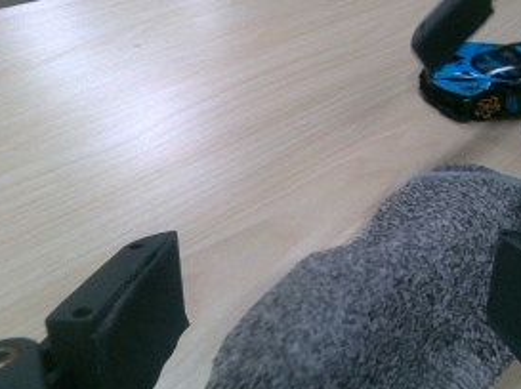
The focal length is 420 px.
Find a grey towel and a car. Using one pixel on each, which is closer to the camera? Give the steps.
Grey towel: at (365, 355), depth: about 13.7 cm
Car: at (497, 81), depth: about 27.5 cm
Comparison: 13.7 < 27.5
Answer: grey towel
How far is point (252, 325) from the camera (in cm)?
14.4
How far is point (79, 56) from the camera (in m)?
0.31
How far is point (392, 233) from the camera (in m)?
0.17
